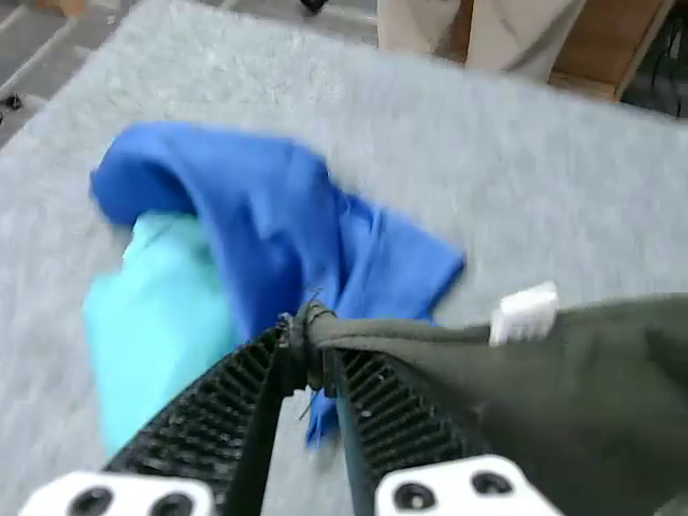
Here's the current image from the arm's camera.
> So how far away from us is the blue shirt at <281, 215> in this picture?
Approx. 0.294 m
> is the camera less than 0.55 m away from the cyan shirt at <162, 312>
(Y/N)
Y
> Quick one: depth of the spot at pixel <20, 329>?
Approx. 0.356 m
